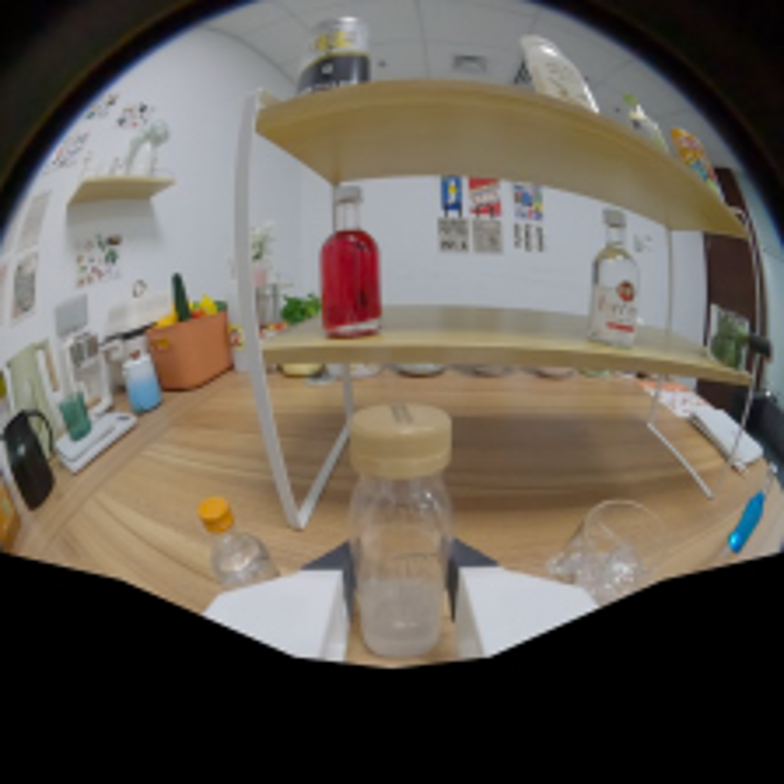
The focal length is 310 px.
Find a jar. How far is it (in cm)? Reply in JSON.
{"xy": [400, 509], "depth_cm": 9.6}
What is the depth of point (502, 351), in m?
0.159
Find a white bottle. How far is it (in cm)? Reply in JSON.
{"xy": [617, 274], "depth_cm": 14.5}
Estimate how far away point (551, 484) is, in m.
0.277
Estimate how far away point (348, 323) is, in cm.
18.2
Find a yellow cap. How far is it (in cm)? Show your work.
Pixel: (400, 439)
Opposite edges: (351, 441), (449, 441)
Apparent size = 449 - 351 = 98 px
Actual size ≈ 3.2 cm
Distance = focal length × actual size / apparent size = 310 × 3.2 / 98 = 10.1 cm
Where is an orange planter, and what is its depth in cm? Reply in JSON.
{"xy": [187, 355], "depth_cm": 53.2}
